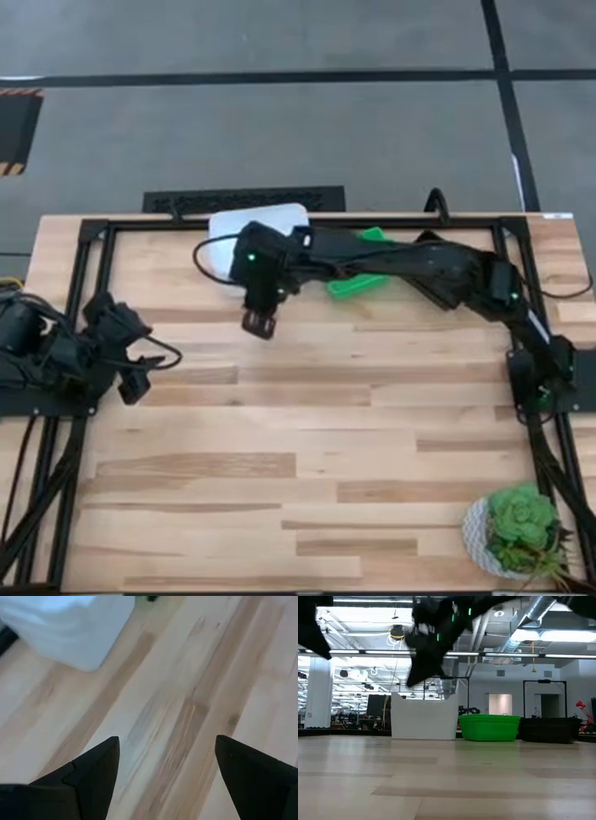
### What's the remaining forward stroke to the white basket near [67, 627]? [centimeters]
About 17.5 cm.

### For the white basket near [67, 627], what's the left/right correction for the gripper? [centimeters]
That's 11.4 cm left.

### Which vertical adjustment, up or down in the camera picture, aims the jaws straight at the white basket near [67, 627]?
It has to go up to point at the white basket near [67, 627].

